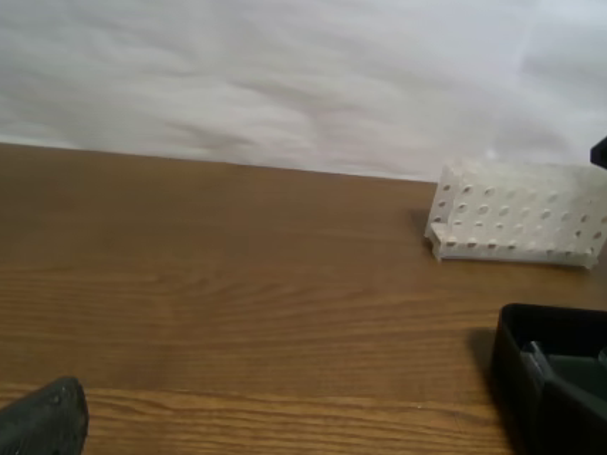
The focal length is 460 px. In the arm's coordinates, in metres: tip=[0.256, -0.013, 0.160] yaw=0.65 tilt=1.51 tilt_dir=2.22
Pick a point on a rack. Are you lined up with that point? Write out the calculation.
Rack: at (523, 213)
Where the gripper would land if lowered vertically: below the picture
Offset right in the picture ~ 0.216 m
Offset up in the picture ~ 0.348 m
Picture right, in the arm's axes = (cos(yaw), sin(yaw)) = (cos(0.65), sin(0.65)) = (0.796, 0.605)
Picture up, in the arm's axes = (-sin(yaw), cos(yaw)) = (-0.605, 0.796)
Move = offset right * picture right + offset up * picture up = 0.216 * (0.796, 0.605) + 0.348 * (-0.605, 0.796) = (-0.039, 0.408) m
New position = tip + move = (0.256, -0.013) + (-0.039, 0.408) = (0.217, 0.395) m
Length of the move = sqrt((-0.039)**2 + 0.408**2) = 0.410 m
Lined up (within 0.02 m)? 0.410 >= 0.02, so no
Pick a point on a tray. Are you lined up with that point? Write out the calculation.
Tray: at (530, 371)
Where the gripper would land if lowered vertically: below the picture
Offset right in the picture ~ 0.151 m
Offset up in the picture ~ 0.148 m
Picture right, in the arm's axes = (cos(yaw), sin(yaw)) = (cos(0.65), sin(0.65)) = (0.796, 0.605)
Picture up, in the arm's axes = (-sin(yaw), cos(yaw)) = (-0.605, 0.796)
Move = offset right * picture right + offset up * picture up = 0.151 * (0.796, 0.605) + 0.148 * (-0.605, 0.796) = (0.031, 0.209) m
New position = tip + move = (0.256, -0.013) + (0.031, 0.209) = (0.287, 0.196) m
Length of the move = sqrt(0.031**2 + 0.209**2) = 0.211 m
Lined up (within 0.02 m)? 0.211 >= 0.02, so no
